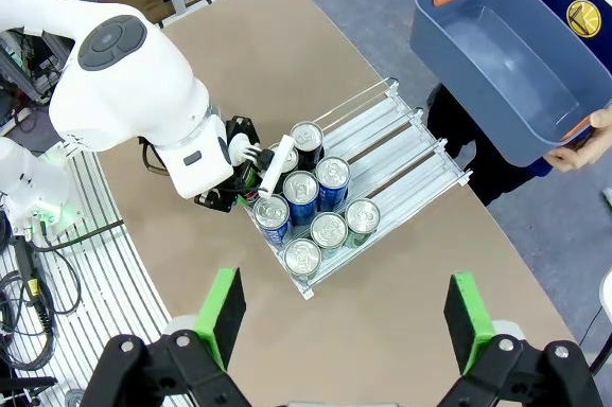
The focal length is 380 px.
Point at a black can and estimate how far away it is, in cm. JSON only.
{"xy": [308, 135], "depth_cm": 59.0}
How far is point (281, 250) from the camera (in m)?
0.644
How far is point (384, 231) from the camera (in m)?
0.670
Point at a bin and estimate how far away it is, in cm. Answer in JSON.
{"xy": [510, 60], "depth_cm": 55.7}
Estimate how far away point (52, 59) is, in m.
1.483
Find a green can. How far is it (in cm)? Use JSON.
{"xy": [362, 214], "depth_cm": 53.8}
